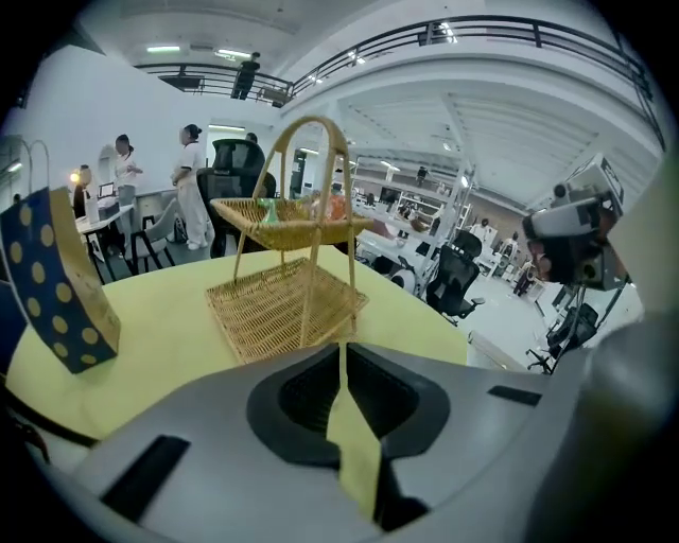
sensor-to-point 242,283 distance (centimeters): 31.1
nearer to lens (point 267,149 / point 233,174): point 233,174
additional distance point 229,184 beyond point 411,297 (centimeters): 18.7
nearer of point 467,261 and point 302,259: point 302,259
direct distance point 233,174–point 242,283 (centimeters): 66.7
